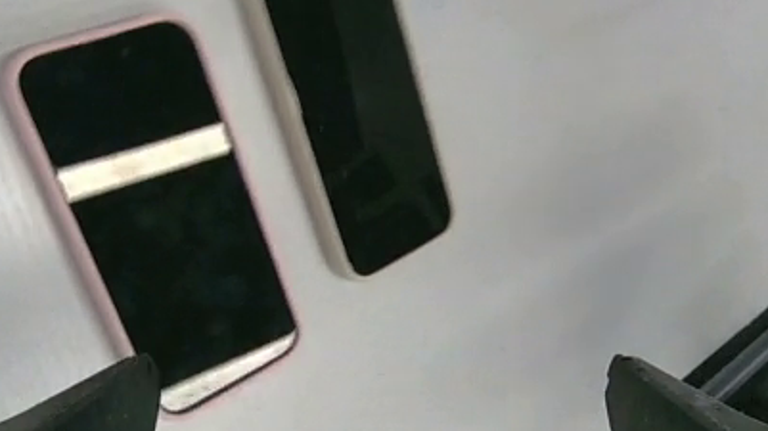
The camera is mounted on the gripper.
In the left-right direction, the pink phone case at pixel (12, 96) is displaced from the claw by 5.0 in to the left.
Moving straight along its axis, the tool tip reaches the level of the pink phone case at pixel (12, 96) after 5.0 in.
